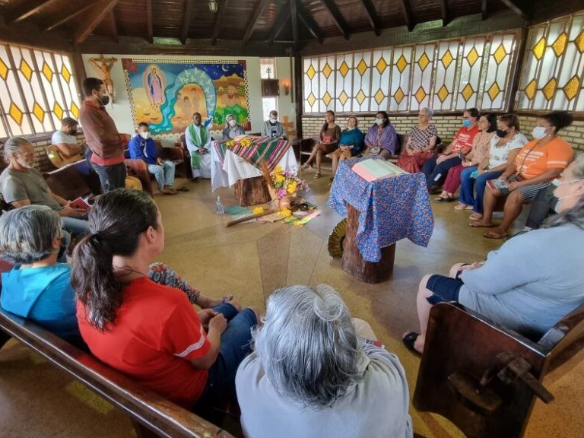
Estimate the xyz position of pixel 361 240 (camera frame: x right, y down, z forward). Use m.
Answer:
(0.52, 0.16, 2.47)

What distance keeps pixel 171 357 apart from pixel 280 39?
8014 millimetres

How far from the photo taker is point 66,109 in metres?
5.50

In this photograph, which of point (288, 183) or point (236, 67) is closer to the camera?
point (288, 183)

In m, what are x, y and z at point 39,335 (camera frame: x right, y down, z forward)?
(-0.89, 0.41, 1.10)

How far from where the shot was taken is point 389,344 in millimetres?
2014

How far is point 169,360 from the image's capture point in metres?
1.02

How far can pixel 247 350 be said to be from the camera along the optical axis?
146 cm

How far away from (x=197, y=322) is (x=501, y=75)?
6941mm

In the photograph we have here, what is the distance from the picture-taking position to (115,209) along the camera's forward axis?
1.03 metres

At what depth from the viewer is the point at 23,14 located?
426 cm

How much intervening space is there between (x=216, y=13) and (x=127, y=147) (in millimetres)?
3137

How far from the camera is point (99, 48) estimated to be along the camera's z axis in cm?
595

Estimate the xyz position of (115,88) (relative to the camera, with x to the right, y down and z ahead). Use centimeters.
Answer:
(-350, -257, 622)

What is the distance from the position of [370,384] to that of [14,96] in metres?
6.19

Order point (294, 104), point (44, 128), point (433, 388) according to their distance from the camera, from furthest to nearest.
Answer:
point (294, 104)
point (44, 128)
point (433, 388)

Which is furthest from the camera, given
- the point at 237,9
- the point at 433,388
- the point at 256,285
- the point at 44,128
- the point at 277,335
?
the point at 237,9

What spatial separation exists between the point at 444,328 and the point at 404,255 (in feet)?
6.05

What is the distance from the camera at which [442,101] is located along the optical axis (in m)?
6.62

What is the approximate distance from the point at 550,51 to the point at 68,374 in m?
6.63

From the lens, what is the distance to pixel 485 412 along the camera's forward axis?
42.4 inches

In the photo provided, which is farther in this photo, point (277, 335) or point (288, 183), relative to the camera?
point (288, 183)

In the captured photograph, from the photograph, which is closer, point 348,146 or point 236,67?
point 348,146
